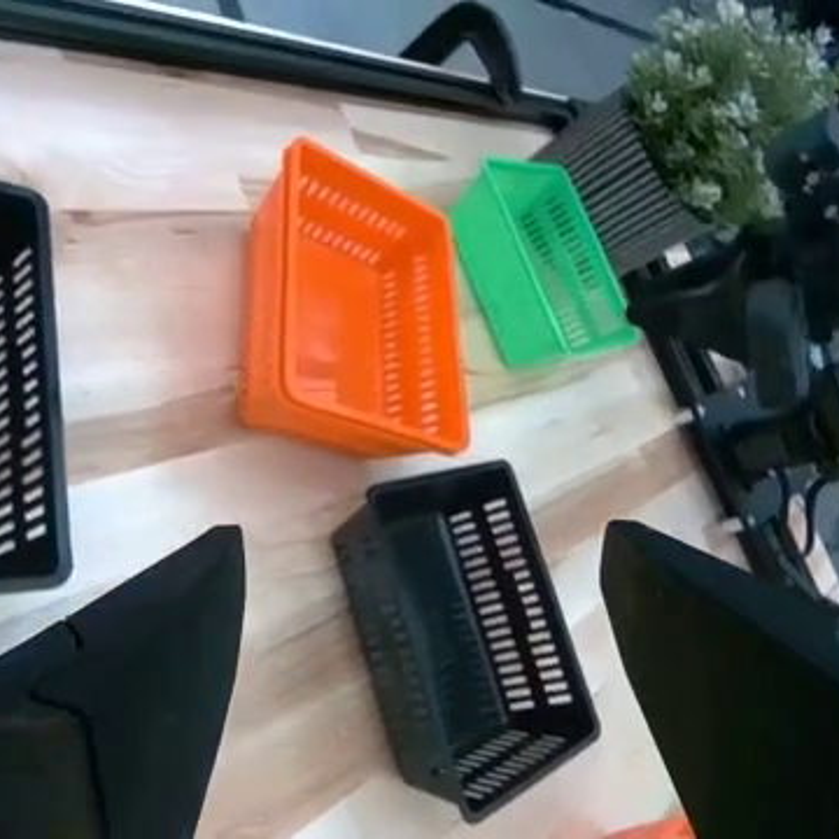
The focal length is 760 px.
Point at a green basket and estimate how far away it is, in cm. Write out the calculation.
Position in the image: (530, 322)
Opposite edges: (490, 158), (575, 355)
Span in the image = sqrt((575 - 490)^2 + (355 - 158)^2) = 215 px
Actual span: about 16.6 cm
Depth = focal length * actual span / span in the image = 760 * 16.6 / 215 = 58.7 cm
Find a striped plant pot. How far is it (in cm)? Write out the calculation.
Position in the image: (644, 222)
Opposite edges: (577, 119), (660, 254)
Span in the image = sqrt((660 - 577)^2 + (254 - 119)^2) = 158 px
Actual span: about 13.0 cm
Depth = focal length * actual span / span in the image = 760 * 13.0 / 158 = 62.5 cm
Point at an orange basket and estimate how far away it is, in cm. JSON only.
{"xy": [350, 385], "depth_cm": 44.6}
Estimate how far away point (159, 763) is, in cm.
7.3
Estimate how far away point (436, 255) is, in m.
0.457
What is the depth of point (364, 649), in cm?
38.9
